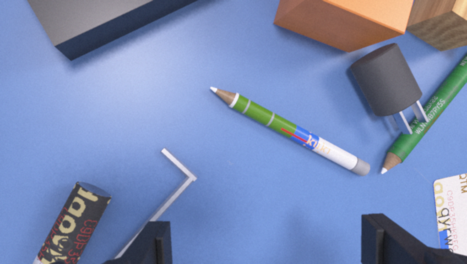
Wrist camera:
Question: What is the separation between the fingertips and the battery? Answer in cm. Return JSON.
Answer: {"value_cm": 9.5}

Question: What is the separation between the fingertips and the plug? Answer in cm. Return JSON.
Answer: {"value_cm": 12.2}

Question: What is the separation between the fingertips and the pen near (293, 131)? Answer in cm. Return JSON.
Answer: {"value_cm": 8.9}

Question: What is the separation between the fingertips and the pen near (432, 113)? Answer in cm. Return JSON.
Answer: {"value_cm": 15.4}

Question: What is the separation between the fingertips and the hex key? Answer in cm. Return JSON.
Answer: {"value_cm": 8.1}

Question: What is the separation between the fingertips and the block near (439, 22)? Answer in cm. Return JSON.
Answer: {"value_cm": 16.6}

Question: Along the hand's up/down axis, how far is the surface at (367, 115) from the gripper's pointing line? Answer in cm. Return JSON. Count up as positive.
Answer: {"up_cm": 3.5}

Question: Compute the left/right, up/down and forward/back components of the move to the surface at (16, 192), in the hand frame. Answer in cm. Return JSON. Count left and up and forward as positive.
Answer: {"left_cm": 11.8, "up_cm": 0.1, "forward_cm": 5.4}

